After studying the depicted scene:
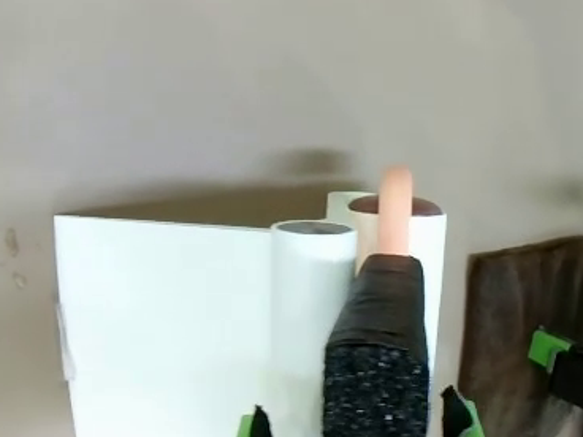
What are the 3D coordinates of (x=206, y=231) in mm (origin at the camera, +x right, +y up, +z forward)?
(-28, -4, 186)

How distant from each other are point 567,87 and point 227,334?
12.71 inches

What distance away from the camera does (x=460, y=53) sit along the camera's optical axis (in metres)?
0.307

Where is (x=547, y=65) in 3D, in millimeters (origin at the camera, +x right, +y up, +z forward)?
(175, 107, 359)

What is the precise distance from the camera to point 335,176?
0.271 m

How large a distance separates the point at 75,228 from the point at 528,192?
289 millimetres

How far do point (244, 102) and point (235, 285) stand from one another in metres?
0.089

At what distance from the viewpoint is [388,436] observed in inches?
4.05

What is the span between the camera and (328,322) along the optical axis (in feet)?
0.541

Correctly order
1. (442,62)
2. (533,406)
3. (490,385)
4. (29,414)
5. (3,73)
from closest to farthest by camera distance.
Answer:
(3,73)
(29,414)
(442,62)
(490,385)
(533,406)

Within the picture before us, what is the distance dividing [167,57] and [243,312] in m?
0.105

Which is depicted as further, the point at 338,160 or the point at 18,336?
the point at 338,160

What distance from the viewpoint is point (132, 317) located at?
197mm

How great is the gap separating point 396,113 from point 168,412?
0.597 ft

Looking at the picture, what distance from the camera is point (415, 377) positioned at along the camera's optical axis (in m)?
0.101

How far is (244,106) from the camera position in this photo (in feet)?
0.783

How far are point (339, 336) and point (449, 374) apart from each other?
26.4 centimetres

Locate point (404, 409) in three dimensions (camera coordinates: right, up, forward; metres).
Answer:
(0.021, -0.036, 0.102)

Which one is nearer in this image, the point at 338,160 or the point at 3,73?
the point at 3,73

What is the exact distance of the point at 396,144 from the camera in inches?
11.43

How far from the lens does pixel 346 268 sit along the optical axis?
16.5 cm

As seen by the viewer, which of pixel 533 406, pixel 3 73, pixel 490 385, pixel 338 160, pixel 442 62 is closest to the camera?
pixel 3 73

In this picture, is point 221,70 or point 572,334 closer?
point 221,70
